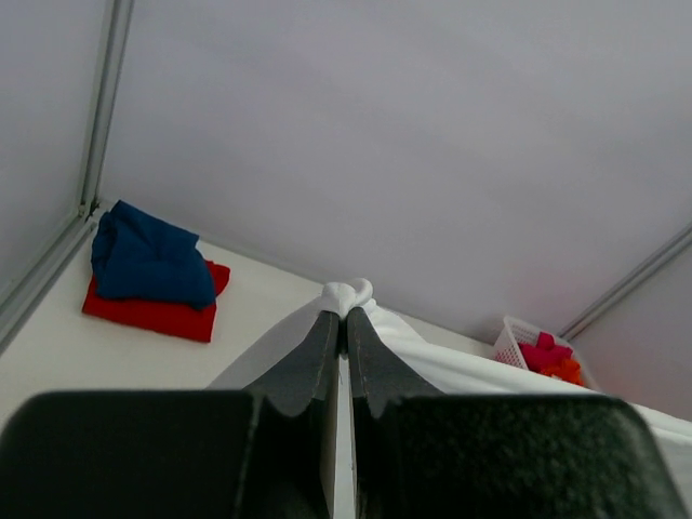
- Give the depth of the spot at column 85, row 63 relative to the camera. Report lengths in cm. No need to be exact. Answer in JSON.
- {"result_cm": 63}
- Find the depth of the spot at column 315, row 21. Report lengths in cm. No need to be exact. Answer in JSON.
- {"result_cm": 67}
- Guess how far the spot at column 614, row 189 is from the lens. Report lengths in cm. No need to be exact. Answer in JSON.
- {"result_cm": 89}
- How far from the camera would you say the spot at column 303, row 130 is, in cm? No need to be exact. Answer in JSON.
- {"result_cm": 78}
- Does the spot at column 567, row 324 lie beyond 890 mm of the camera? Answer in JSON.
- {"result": true}
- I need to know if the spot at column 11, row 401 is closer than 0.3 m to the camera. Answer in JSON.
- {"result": false}
